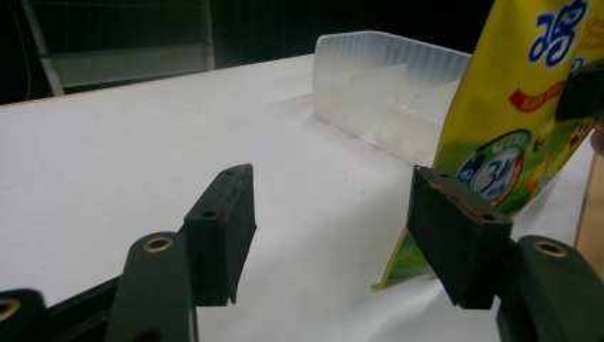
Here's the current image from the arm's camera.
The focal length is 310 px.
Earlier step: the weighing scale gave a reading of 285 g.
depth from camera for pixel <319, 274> 7.9in
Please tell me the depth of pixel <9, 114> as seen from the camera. 12.8in
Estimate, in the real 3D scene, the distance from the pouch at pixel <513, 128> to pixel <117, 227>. 9.5in
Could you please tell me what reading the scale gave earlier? The scale gave a reading of 285 g.
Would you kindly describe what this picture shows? Two dark gripper fingers reach over a white table, with a colourful yellow and green packet on the right and a translucent container behind it.
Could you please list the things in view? There are dark gripper fingers, a yellow and green packet, a clear divided container and a white tabletop.
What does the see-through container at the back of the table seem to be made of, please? Clear plastic
